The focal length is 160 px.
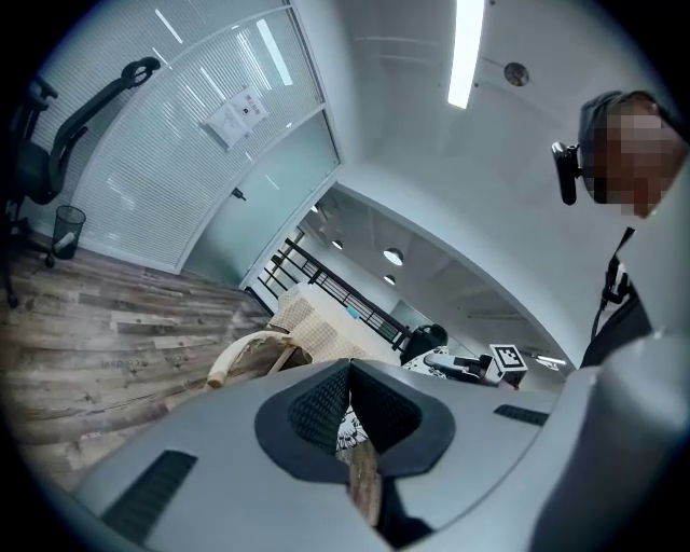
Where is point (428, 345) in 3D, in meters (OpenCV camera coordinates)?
(0.548, 0.463, 0.991)

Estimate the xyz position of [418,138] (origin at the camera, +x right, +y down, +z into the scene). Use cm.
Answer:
(115.4, -223.9, 204.7)

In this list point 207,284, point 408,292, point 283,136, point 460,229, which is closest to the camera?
point 283,136

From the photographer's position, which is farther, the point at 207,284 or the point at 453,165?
the point at 453,165

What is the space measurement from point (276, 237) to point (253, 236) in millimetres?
322

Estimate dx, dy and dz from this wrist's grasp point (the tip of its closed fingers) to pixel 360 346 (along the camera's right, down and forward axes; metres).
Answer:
(0.061, 0.306, 0.692)

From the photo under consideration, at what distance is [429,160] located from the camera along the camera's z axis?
217.3 centimetres

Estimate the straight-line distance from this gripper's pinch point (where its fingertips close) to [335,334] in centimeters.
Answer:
70.8

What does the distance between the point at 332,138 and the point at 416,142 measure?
143.8cm

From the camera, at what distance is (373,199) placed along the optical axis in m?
2.147

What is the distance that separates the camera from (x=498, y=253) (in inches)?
64.69

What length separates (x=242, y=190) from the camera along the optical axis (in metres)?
1.410

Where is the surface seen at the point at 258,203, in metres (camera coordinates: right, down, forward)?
(-1.025, -0.852, 1.658)

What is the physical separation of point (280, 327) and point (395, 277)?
18.355ft

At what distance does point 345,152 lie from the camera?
2.090 meters

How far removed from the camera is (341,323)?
956 mm

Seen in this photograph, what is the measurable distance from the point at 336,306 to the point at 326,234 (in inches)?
204.20

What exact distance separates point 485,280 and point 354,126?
2.752m

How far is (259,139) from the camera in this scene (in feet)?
3.762

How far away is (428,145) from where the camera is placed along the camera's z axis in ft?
6.688

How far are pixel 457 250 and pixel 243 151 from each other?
8.231 feet

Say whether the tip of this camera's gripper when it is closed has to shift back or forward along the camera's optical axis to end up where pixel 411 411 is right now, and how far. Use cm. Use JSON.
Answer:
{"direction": "back", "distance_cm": 5.4}

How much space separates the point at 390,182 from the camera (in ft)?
7.173

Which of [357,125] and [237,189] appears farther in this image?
[357,125]

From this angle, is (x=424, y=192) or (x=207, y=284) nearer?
(x=207, y=284)

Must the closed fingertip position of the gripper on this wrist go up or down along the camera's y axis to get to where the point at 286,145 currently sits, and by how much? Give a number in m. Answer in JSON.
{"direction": "up", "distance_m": 1.496}

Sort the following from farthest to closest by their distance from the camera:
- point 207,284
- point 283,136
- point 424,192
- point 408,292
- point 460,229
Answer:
point 408,292 > point 424,192 > point 460,229 > point 207,284 > point 283,136
